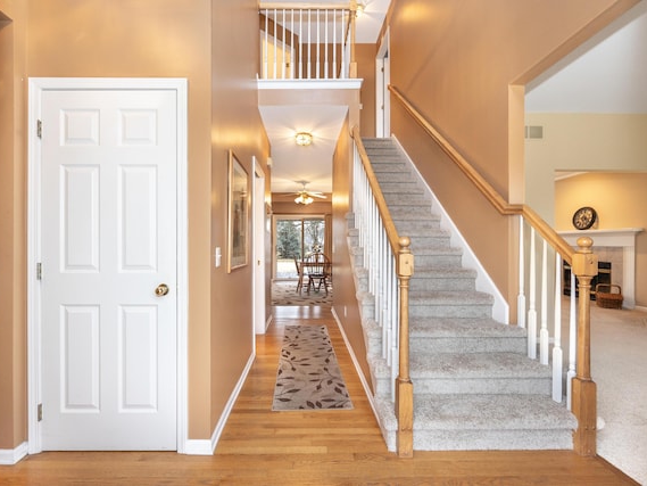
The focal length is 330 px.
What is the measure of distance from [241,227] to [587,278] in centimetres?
250

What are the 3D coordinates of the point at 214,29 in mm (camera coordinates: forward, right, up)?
(2064, -683, 1335)

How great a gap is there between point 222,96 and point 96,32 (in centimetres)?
78

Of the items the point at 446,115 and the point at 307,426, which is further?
the point at 446,115

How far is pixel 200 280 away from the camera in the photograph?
1980 mm

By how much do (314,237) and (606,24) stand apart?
10.9 m

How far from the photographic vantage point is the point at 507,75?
255 cm

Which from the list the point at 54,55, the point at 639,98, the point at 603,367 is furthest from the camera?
the point at 639,98

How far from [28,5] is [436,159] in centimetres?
352

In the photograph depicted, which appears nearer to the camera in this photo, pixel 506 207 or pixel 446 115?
pixel 506 207

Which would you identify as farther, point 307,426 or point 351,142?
point 351,142

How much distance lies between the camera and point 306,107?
4155mm

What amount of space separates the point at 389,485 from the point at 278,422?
2.90 ft

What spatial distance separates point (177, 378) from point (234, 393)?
2.58 ft

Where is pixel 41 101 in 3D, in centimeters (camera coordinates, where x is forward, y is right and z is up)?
(194, -168, 84)

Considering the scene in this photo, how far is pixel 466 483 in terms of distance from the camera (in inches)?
68.2

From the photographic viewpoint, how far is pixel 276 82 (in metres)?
4.05

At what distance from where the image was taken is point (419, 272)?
3001mm

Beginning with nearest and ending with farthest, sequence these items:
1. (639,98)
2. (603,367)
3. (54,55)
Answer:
(54,55) → (603,367) → (639,98)

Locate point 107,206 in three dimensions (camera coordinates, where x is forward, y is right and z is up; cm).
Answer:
(195, -129, 22)

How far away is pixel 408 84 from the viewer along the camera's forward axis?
469 cm

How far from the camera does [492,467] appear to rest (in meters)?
1.86

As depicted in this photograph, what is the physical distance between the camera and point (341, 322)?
4.74 m
